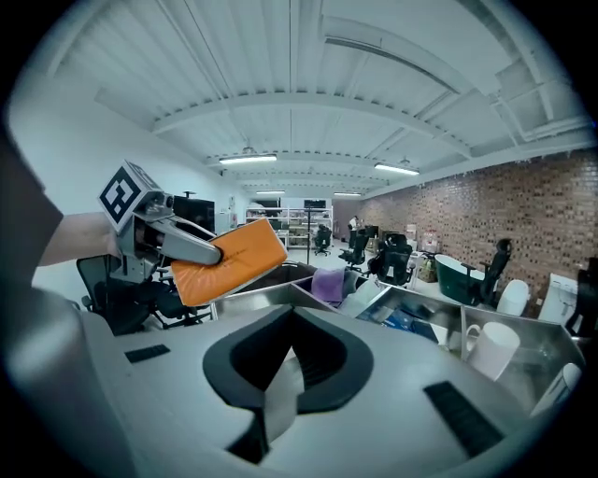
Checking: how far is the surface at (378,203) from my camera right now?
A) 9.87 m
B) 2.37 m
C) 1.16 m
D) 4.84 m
D) 4.84 m
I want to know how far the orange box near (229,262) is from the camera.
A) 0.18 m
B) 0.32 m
A) 0.18 m
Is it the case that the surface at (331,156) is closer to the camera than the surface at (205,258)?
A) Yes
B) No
B) No
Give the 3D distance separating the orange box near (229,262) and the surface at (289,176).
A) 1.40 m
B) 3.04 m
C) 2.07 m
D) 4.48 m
D) 4.48 m
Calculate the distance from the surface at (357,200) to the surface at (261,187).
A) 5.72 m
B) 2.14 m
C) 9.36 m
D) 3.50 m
D) 3.50 m
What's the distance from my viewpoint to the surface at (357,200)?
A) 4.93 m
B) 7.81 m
A) 4.93 m
